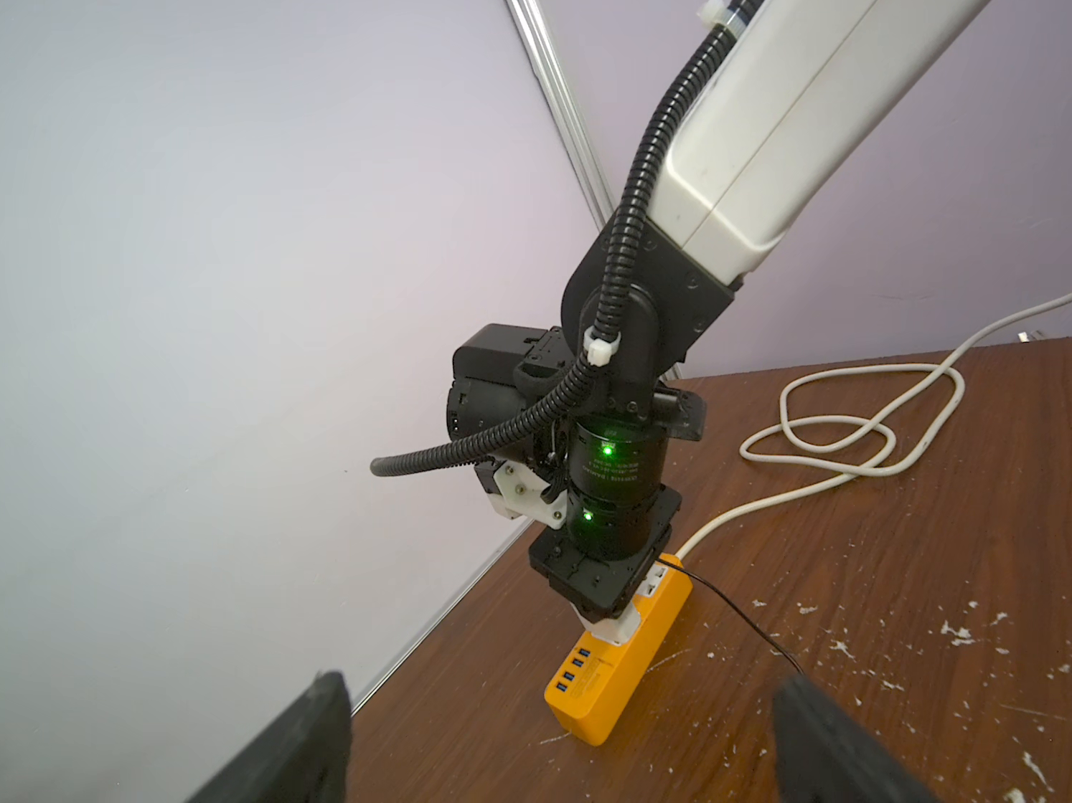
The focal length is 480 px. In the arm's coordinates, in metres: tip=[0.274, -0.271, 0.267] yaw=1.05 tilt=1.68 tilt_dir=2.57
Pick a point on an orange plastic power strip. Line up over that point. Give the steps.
Orange plastic power strip: pixel (591, 687)
Spot straight below the gripper: below the picture
Error right in the picture: about -0.079 m
Error up in the picture: about 0.206 m
Picture right, in the arm's axes = (cos(yaw), sin(yaw)) = (cos(1.05), sin(1.05)) = (0.498, 0.867)
Picture up, in the arm's axes = (-sin(yaw), cos(yaw)) = (-0.867, 0.498)
Move = error right * picture right + error up * picture up = -0.079 * (0.498, 0.867) + 0.206 * (-0.867, 0.498) = (-0.218, 0.034) m
Target = tip + move = (0.274, -0.271) + (-0.218, 0.034) = (0.056, -0.237) m
Distance to move = sqrt((-0.218)^2 + 0.034^2) = 0.221 m
Lined up already (within 0.02 m)? 0.221 >= 0.02, so no
